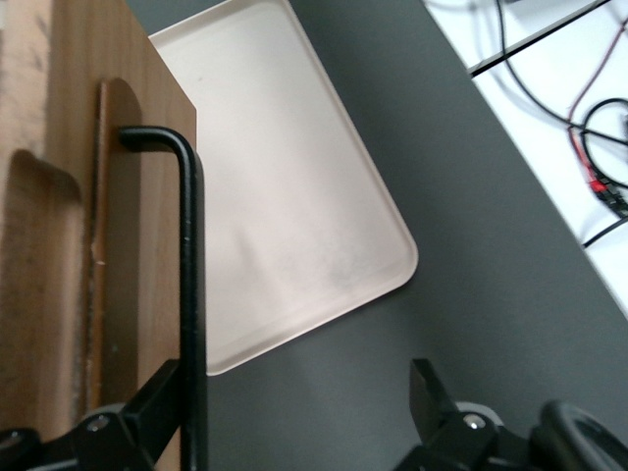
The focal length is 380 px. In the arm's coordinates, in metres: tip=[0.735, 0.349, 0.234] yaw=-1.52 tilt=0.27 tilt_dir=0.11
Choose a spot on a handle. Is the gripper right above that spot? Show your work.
Handle: at (188, 294)
Going straight down, the gripper lands at: (316, 318)
Offset right in the picture ≈ -0.037 m
Offset up in the picture ≈ 0.030 m
Picture right, in the arm's axes = (cos(yaw), sin(yaw)) = (cos(-1.52), sin(-1.52)) = (0.051, -0.999)
Picture up, in the arm's axes = (-sin(yaw), cos(yaw)) = (0.999, 0.051)
Move = offset right × picture right + offset up × picture up = -0.037 × (0.051, -0.999) + 0.030 × (0.999, 0.051) = (0.028, 0.038) m
Target = tip + move = (0.735, 0.349) + (0.028, 0.038) = (0.763, 0.387) m
Distance to move = √(0.028² + 0.038²) = 0.047 m
Lined up (within 0.02 m)? 0.047 ≥ 0.02, so no
